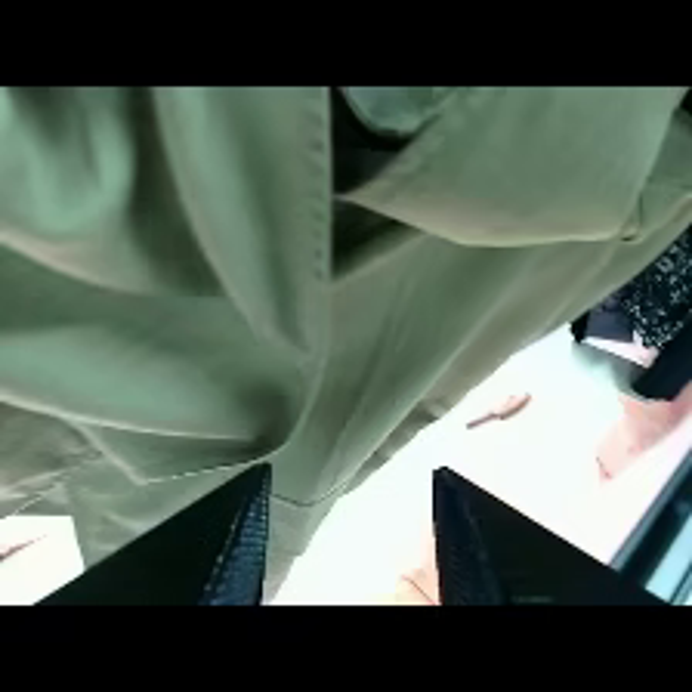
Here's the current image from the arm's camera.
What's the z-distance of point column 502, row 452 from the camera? Depth: 0.809 metres.
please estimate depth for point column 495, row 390 Estimated at 0.871 metres.
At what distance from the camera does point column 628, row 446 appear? Maybe 0.875 metres.
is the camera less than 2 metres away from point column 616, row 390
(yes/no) Yes.
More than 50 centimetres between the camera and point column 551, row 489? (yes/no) Yes.
